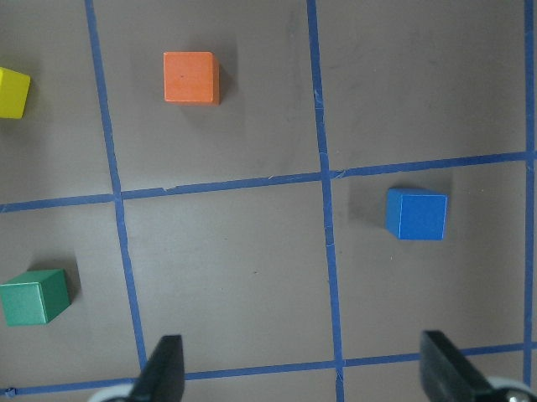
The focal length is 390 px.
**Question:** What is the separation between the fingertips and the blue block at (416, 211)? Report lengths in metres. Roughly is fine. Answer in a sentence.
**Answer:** The blue block at (416, 211) sits 0.29 meters from the gripper's fingertips.

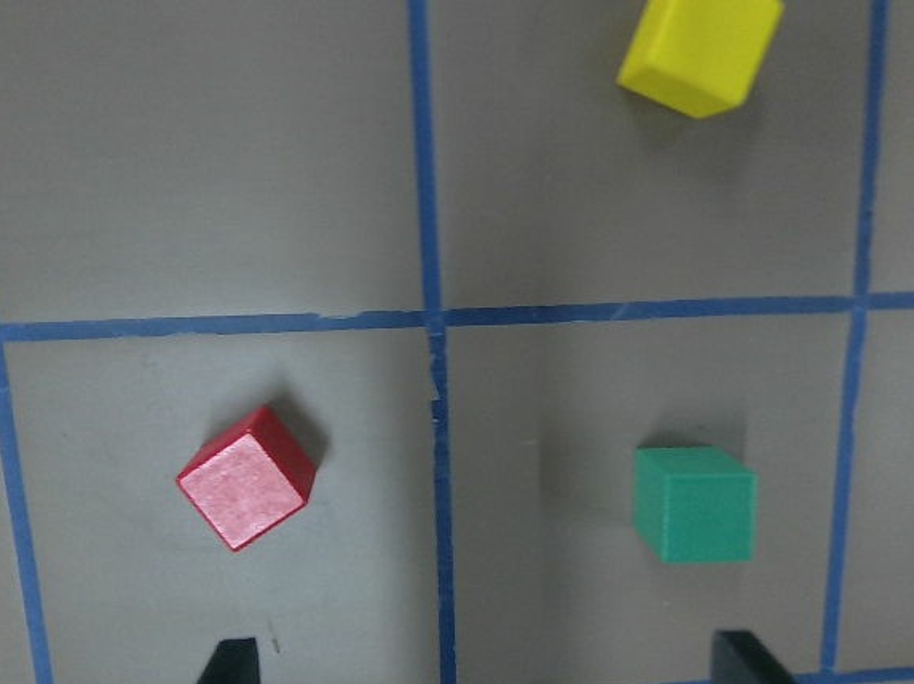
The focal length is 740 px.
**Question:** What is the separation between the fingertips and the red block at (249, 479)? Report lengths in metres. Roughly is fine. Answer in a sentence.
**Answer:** The red block at (249, 479) sits 0.23 meters from the gripper's fingertips.

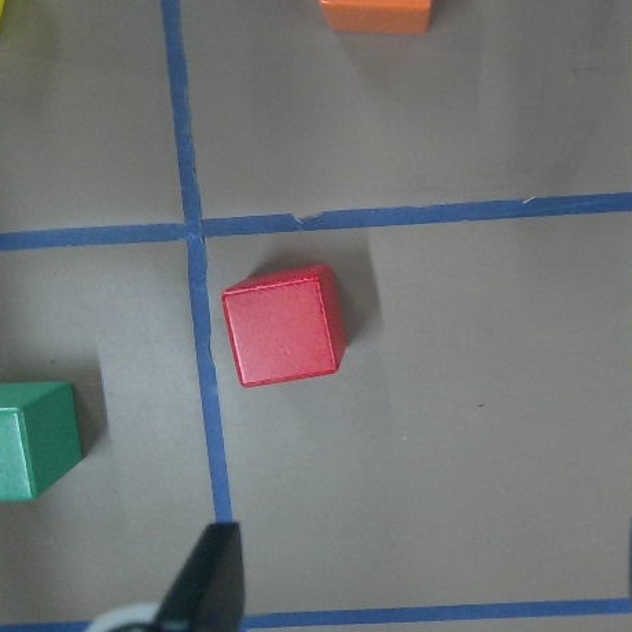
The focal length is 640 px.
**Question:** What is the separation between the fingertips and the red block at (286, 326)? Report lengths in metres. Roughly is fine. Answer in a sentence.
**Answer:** The red block at (286, 326) sits 0.16 meters from the gripper's fingertips.

